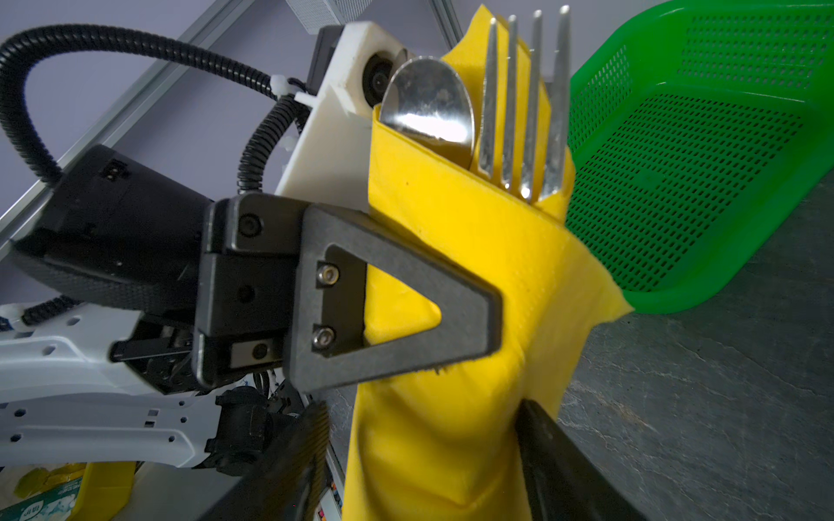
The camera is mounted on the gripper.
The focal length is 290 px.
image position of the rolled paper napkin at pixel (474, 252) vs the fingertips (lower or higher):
Higher.
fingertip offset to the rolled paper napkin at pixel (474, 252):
1 in to the right, 2 in up, 0 in forward.
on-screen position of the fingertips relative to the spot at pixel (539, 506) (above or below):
Above.
